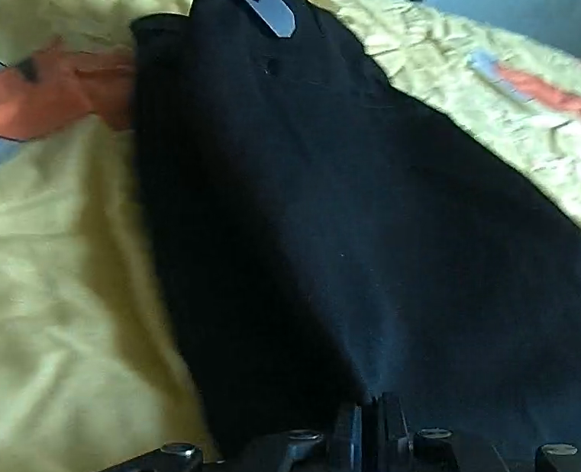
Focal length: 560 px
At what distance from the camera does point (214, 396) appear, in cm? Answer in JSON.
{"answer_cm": 16.1}
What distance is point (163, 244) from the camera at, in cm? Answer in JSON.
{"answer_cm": 20.1}
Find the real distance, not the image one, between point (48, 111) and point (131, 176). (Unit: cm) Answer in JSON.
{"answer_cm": 6.3}
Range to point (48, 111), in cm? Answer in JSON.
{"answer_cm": 25.4}
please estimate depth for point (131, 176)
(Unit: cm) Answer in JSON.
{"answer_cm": 23.6}
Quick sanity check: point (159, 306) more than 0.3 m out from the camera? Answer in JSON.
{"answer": false}
